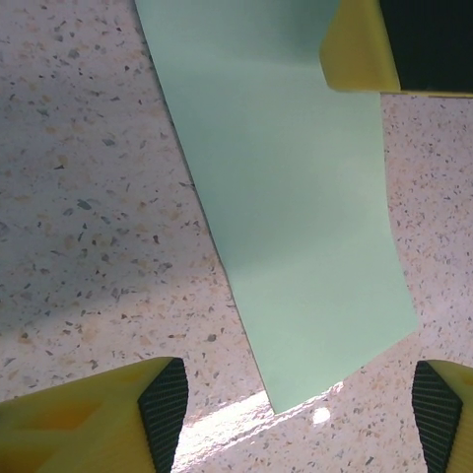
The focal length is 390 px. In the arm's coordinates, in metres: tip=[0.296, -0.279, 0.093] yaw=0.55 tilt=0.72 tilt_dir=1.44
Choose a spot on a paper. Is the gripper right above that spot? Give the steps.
Paper: pixel (285, 197)
Going straight down, the gripper lands at: (210, 326)
Offset right in the picture ≈ 0.035 m
Offset up in the picture ≈ 0.058 m
Picture right, in the arm's axes = (cos(yaw), sin(yaw)) = (cos(0.55), sin(0.55)) = (0.853, 0.523)
Picture up, in the arm's axes = (-sin(yaw), cos(yaw)) = (-0.523, 0.853)
Move = offset right × picture right + offset up × picture up = 0.035 × (0.853, 0.523) + 0.058 × (-0.523, 0.853) = (0.000, 0.068) m
Target = tip + move = (0.296, -0.279) + (0.000, 0.068) = (0.296, -0.211) m
Distance to move = √(0.000² + 0.068²) = 0.068 m
Lined up (within 0.02 m)? 0.068 ≥ 0.02, so no
